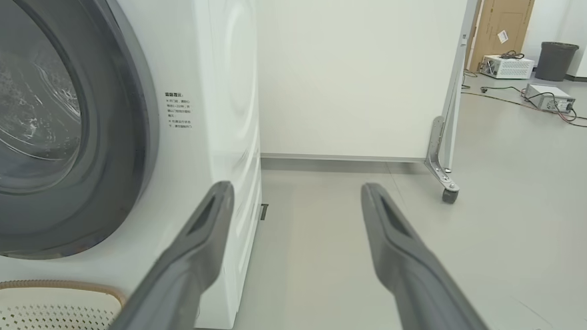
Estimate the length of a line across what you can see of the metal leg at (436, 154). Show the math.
Real size ≈ 24.5 cm
Opposite edges: (431, 127), (447, 202)
Size in pixels = √((447 − 431)² + (202 − 127)²) = 77 px
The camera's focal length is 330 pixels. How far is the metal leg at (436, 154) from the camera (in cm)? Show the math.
Distance = focal length × real size ÷ size in pixels = 330 × 24.5 ÷ 77 = 105.0 cm
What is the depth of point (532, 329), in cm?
61.0
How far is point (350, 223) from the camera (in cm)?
91.8
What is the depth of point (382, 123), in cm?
104.3
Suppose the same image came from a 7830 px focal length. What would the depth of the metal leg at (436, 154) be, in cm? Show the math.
Distance = focal length × real size ÷ size in pixels = 7830 × 24.5 ÷ 77 = 2491.4 cm
